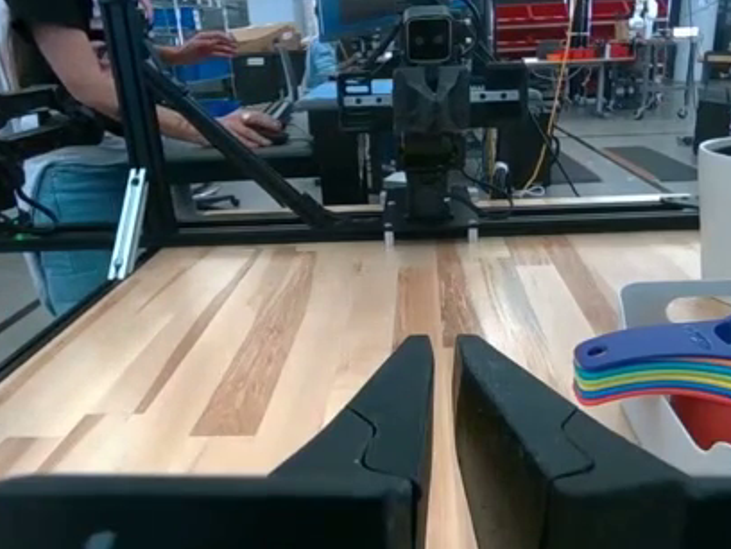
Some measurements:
Q: camera-to-pixel [624, 99] minus camera-to-pixel [670, 151]?
A: Pixel [624, 99] sits 787 mm further back.
Q: Please identify which of pixel [294, 422] and pixel [692, 451] is nearest the camera.
A: It's pixel [692, 451].
Q: More than 740 mm between the camera and pixel [280, 375]? Answer yes or no.
A: no
Q: Need to know how much deeper pixel [318, 162] is than pixel [450, 22].
A: That's about 591 mm.
Q: How far is it from pixel [692, 451] over to pixel [450, 22]?
A: Around 435 mm, point to point.
Q: Find the real distance, not the image one, between pixel [624, 99] and pixel [318, 162].
A: Roughly 3639 mm.
